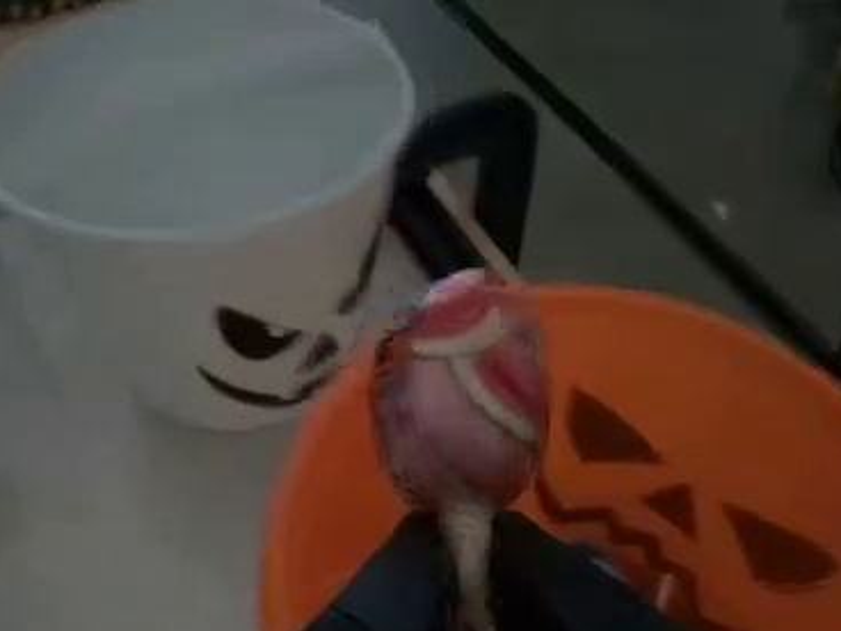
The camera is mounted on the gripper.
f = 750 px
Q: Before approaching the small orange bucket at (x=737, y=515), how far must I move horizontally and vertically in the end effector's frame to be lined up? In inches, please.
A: The gripper should go 3.3 in to the right and 1.8 in down.
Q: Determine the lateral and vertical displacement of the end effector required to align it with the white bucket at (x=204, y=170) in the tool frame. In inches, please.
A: To center the white bucket at (x=204, y=170) on the tool axis, the gripper moves 3.6 in to the left and 1.7 in up.
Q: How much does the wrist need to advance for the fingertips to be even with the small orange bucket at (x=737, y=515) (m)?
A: 0.091 m along the approach axis.
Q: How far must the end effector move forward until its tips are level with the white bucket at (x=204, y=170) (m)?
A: I'd say 0.226 m.
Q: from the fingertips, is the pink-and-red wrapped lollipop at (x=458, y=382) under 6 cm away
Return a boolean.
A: true
